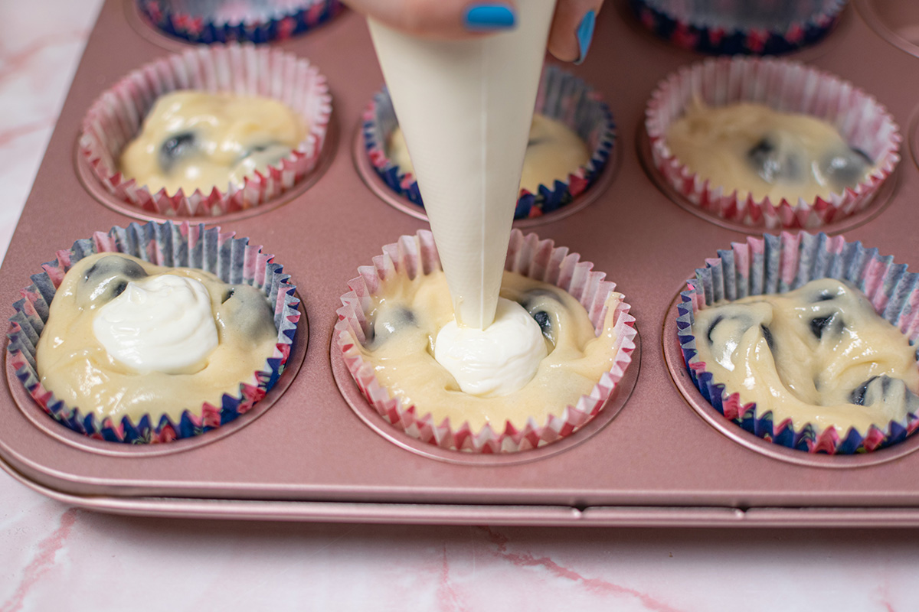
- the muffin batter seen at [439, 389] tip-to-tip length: 2.4 in
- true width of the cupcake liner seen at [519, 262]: 2.7 in
